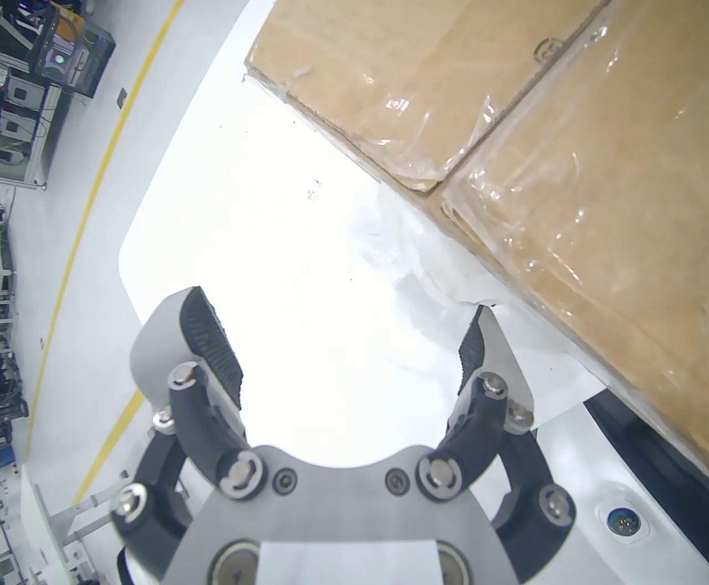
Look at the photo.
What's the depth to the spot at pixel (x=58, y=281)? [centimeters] ~229.6 centimeters
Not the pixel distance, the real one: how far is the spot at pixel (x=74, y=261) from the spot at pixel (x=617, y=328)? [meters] ~3.111 meters
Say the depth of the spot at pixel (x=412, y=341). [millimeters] ~258 millimeters
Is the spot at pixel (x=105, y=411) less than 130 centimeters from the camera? nope
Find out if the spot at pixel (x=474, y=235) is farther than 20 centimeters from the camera nope
